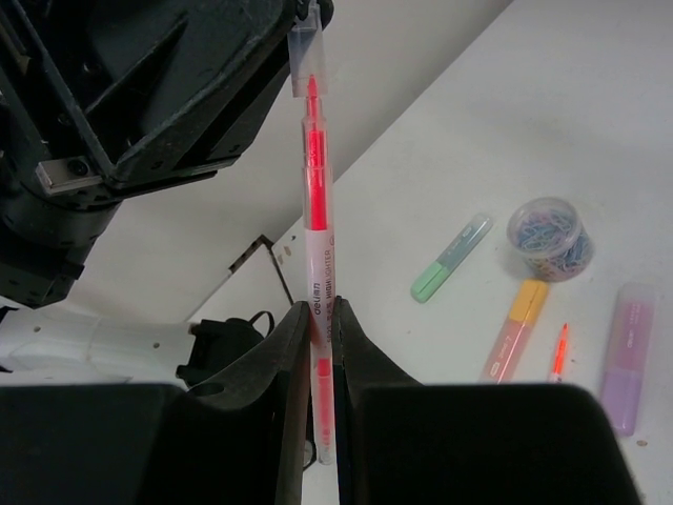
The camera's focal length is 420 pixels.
Question: Of the two, the surface at column 597, row 139 and the surface at column 474, row 121, which one is farther back?
a) the surface at column 474, row 121 b) the surface at column 597, row 139
Answer: a

Question: Less than 7 centimeters from the camera: is that where the surface at column 361, row 341 is?
a) No b) Yes
Answer: a

Question: How far into the scene is the surface at column 604, row 301, counting from the camera?
a) 34 centimeters b) 62 centimeters
Answer: a

Question: Where along the depth axis is the surface at column 437, row 138, counting from the camera?
a) 42 centimeters b) 58 centimeters c) 30 centimeters
Answer: b

Question: Find the distance between the surface at column 584, row 32 and the camera.
a) 51 centimeters b) 94 centimeters
Answer: a

